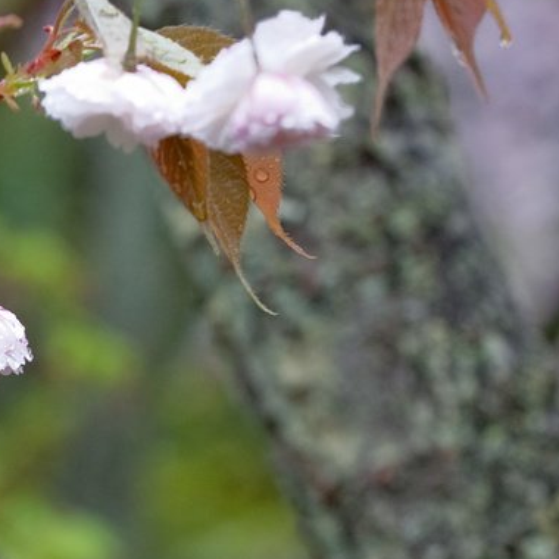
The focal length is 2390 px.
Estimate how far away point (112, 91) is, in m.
0.514
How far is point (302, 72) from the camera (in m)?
0.513
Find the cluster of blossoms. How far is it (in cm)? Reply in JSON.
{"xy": [216, 97], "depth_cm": 50.8}
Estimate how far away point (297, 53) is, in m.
0.509
